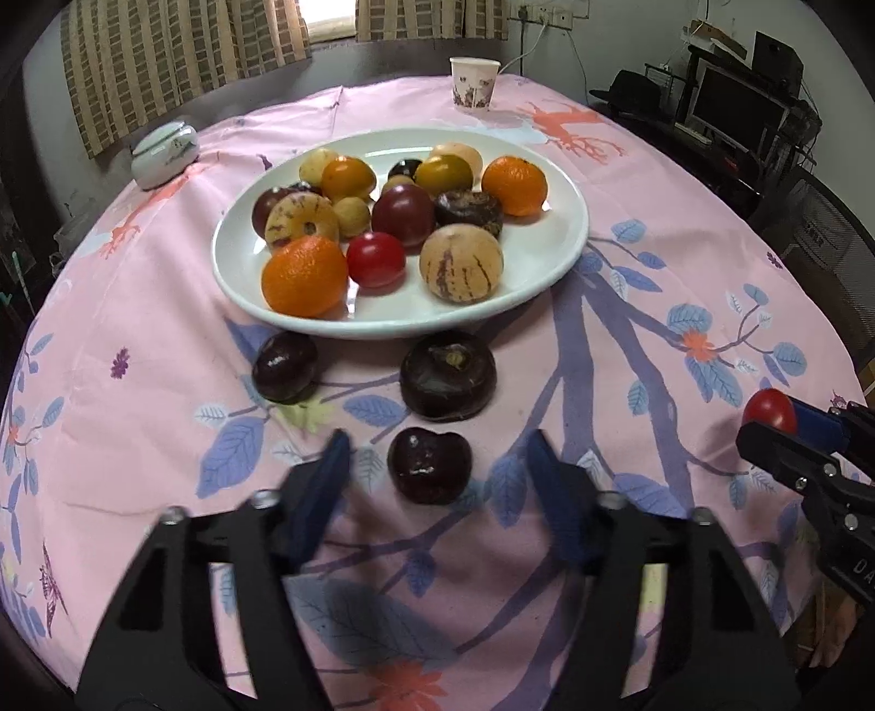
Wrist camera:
need width of the dark heart-shaped fruit at column 429, row 465
Tell me briefly.
0.031 meters or so.
When you look at this picture and think about how far things are from the camera, which would you say is nearer, the dark heart-shaped fruit at column 429, row 465 or the paper cup at column 475, row 83? Answer in a sentence.
The closer one is the dark heart-shaped fruit.
Q: distance between the paper cup at column 475, row 83 and the dark heart-shaped fruit at column 429, row 465? Tell me briefly.
Straight line: 0.482 meters.
